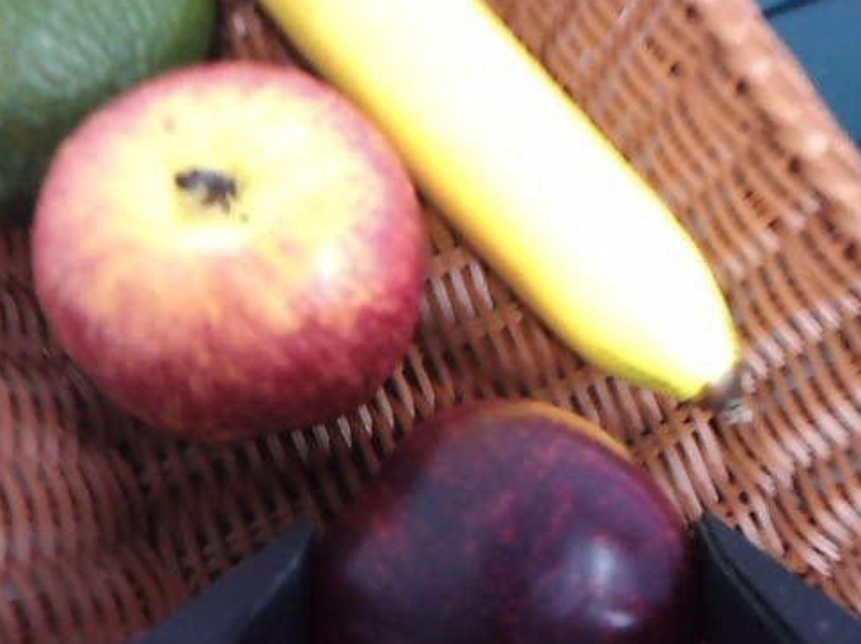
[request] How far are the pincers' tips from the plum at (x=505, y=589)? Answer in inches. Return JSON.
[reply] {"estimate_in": 0.8}
